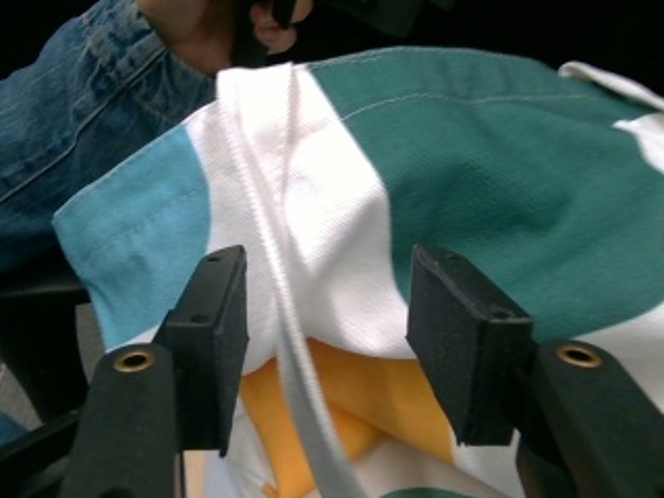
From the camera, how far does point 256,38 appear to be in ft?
0.96

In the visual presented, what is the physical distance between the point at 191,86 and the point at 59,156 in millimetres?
103

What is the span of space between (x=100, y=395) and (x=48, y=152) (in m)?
0.29

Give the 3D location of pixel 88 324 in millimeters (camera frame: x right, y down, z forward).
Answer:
(-670, 209, 1183)

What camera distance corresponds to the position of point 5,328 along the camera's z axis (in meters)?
0.38

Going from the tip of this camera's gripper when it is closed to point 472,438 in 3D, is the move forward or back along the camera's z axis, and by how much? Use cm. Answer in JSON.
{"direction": "back", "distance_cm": 3.7}

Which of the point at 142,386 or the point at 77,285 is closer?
the point at 142,386

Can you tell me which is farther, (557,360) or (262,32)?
(262,32)

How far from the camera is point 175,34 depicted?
283mm

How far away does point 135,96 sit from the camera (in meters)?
0.29

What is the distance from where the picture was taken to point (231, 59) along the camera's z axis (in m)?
0.31

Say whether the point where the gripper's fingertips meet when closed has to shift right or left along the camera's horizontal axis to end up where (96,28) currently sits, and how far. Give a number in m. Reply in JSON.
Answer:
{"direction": "left", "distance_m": 0.151}

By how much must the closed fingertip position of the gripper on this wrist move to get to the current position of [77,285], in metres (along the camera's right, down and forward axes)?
(-0.197, 0.022, 0.223)

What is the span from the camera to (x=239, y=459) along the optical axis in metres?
0.23

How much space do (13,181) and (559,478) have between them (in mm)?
348

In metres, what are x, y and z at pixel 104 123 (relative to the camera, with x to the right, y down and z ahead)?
(-0.153, -0.085, 0.290)

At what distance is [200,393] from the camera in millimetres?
74

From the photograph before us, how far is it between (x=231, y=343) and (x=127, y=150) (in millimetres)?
268

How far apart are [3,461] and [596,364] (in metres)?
0.08

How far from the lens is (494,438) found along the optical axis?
0.07 metres

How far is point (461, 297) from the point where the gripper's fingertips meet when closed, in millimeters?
42

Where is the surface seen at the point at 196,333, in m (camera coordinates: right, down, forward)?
(-0.022, 0.014, 0.072)

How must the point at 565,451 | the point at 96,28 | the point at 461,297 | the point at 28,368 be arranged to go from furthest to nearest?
1. the point at 28,368
2. the point at 96,28
3. the point at 461,297
4. the point at 565,451

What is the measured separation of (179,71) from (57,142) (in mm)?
96

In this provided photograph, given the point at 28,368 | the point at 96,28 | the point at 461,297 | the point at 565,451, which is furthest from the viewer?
the point at 28,368

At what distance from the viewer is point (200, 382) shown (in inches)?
2.90
